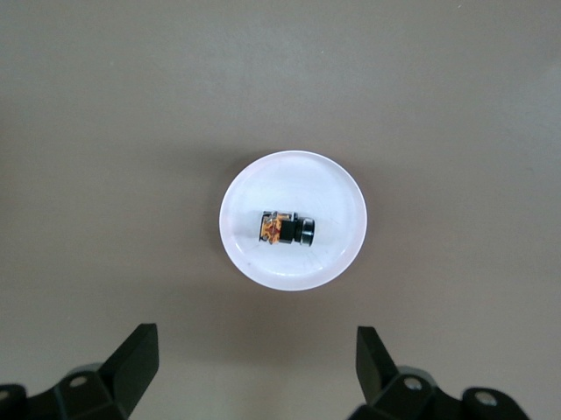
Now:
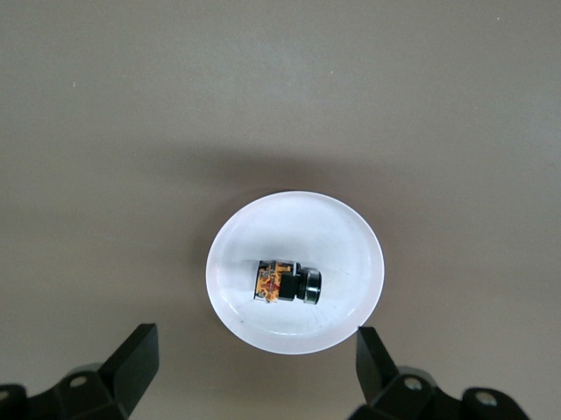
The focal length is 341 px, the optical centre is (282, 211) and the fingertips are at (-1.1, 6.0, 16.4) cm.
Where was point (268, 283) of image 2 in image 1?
[271, 227]
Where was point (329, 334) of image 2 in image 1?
[322, 274]
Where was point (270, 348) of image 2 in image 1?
[273, 286]
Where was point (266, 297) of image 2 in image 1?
[269, 240]
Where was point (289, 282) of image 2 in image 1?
[287, 227]
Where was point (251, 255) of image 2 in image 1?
[256, 206]
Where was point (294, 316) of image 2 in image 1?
[292, 259]
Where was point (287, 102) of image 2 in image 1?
[285, 77]
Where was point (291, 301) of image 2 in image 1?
[289, 243]
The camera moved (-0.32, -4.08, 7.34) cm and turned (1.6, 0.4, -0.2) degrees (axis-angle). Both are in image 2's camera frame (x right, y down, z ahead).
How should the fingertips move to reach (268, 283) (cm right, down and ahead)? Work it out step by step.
Same point in image 1: (271, 227)
Lens distortion: small
Corrected for the turn = (271, 227) rotated by (-1.6, -0.4, 0.2) degrees = (269, 237)
Parallax in y = 237 - 283 = -46 px
Pixels from centre = 237 - 211 = 26 px
Depth = (focal length * move down - pixels from centre * move ahead) / parallax = (341 * (-4.08) - 26 * 7.34) / (-46) = (-1391.28 - 190.84) / (-46) = -1582.12 / (-46) = 34.4 cm
Right of the camera = (x - centre x) * depth / focal length = (268 - 282) * 34.4 / 341 = -1.4 cm
Down from the camera = (y - centre y) * depth / focal length = (283 - 211) * 34.4 / 341 = 7.3 cm
From the fingertips = (right, down, depth) - fingertips = (-1.4, 7.3, 34.4) - (-1.1, 6.0, 16.4) = (-0.3, 1.3, 18.0) cm
If I closed now, would that point be between the fingertips? no
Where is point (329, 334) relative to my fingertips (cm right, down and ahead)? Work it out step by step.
Same point in image 1: (322, 274)
Lens distortion: small
Corrected for the turn = (322, 274) rotated by (-1.6, -0.4, 0.2) degrees = (320, 284)
Parallax in y = 284 - 334 = -50 px
Pixels from centre = 284 - 211 = 73 px
Depth = (focal length * move down - pixels from centre * move ahead) / parallax = (341 * (-4.08) - 73 * 7.34) / (-50) = (-1391.28 - 535.82) / (-50) = -1927.1 / (-50) = 38.5 cm
Right of the camera: about 5.3 cm
Down from the camera: about 14.1 cm
From the fingertips = (right, down, depth) - fingertips = (5.3, 14.1, 38.5) - (-1.1, 6.0, 16.4) = (6.4, 8.1, 22.1) cm
If I closed now, would that point be between the fingertips? no
